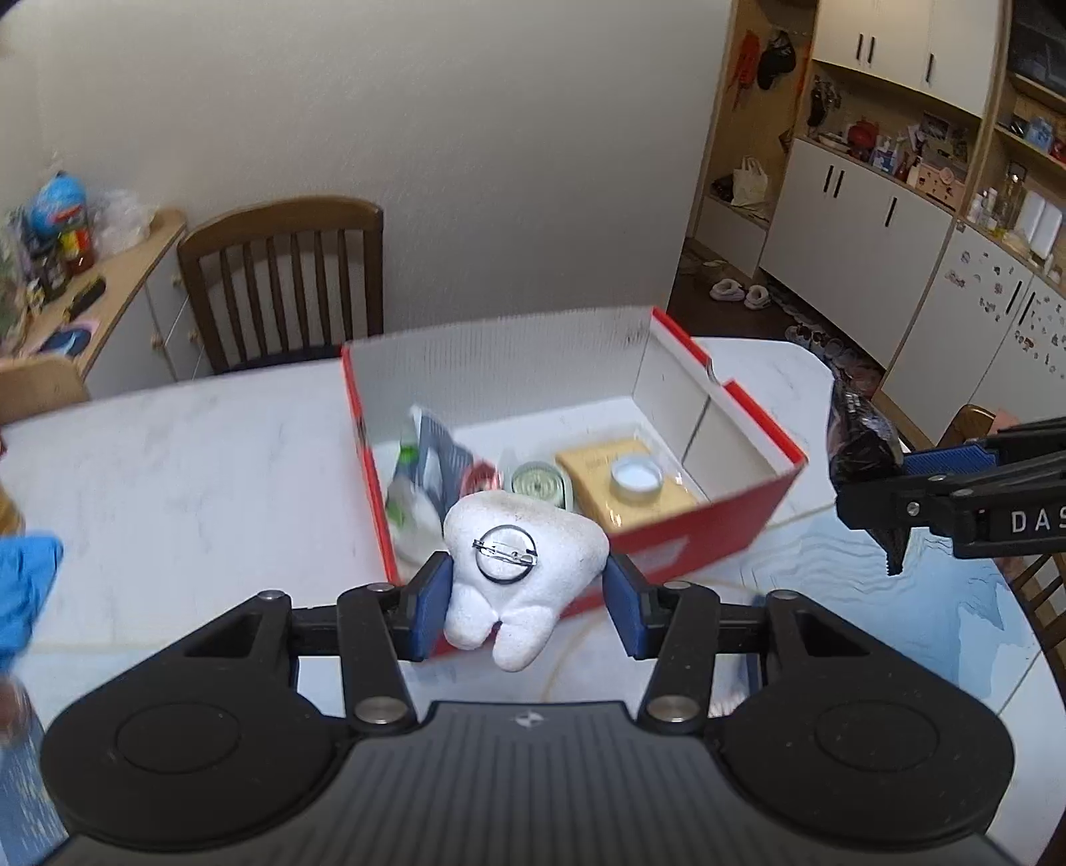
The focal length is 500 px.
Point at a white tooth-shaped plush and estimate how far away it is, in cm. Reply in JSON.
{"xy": [571, 545], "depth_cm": 14.2}
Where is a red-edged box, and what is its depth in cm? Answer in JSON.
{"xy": [553, 380], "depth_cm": 45.9}
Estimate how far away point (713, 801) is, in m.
0.042
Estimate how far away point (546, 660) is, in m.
0.306
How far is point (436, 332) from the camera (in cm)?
37.8
